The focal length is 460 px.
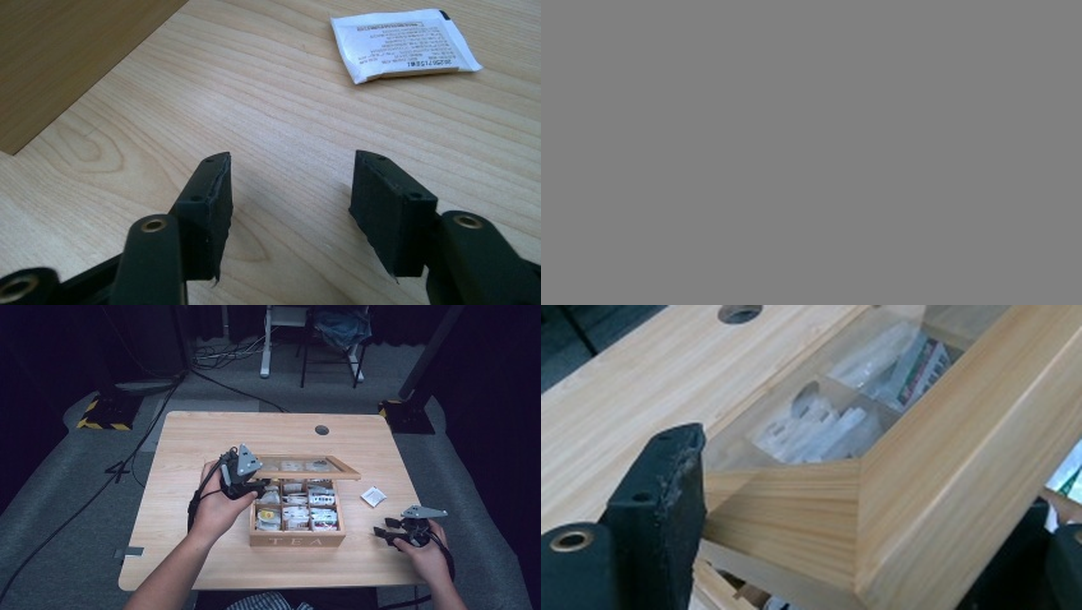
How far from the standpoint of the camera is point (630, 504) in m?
0.076

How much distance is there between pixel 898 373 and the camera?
11.41 inches

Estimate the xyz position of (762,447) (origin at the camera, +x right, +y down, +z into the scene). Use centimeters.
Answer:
(-3.0, -0.6, 28.0)

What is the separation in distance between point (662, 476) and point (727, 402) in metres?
0.328

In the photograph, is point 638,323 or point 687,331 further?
point 638,323

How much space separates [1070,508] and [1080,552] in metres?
0.175

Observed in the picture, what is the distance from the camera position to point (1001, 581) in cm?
8.5

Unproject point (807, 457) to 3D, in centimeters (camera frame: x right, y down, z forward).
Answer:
(-0.3, 0.0, 27.5)

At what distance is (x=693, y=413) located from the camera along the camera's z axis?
40.3 cm

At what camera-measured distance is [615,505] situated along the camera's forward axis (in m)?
0.076

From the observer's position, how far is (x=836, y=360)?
310 millimetres

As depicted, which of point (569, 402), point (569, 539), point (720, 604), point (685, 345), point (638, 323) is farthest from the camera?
point (638, 323)

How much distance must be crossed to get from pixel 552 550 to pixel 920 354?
27.1cm

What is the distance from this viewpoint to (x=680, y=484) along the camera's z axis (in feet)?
0.286

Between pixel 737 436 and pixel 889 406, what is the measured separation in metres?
0.092

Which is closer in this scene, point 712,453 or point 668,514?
point 668,514

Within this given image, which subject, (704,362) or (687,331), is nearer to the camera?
(704,362)

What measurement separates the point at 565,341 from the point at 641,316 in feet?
1.016

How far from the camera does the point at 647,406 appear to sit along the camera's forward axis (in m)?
0.415

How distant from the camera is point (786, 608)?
21.8 cm

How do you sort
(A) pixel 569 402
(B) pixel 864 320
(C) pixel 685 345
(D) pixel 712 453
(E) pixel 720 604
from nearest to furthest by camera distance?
(E) pixel 720 604 < (D) pixel 712 453 < (B) pixel 864 320 < (A) pixel 569 402 < (C) pixel 685 345

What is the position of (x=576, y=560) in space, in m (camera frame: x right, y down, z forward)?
(-0.036, 0.016, 0.066)
